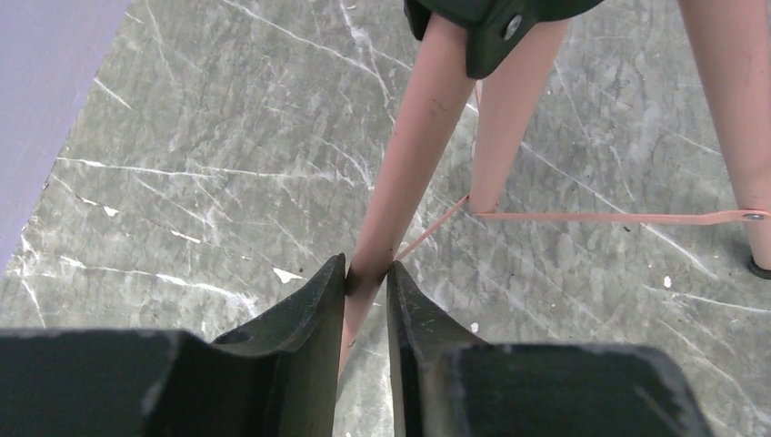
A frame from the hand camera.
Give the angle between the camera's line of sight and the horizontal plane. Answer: 75°.
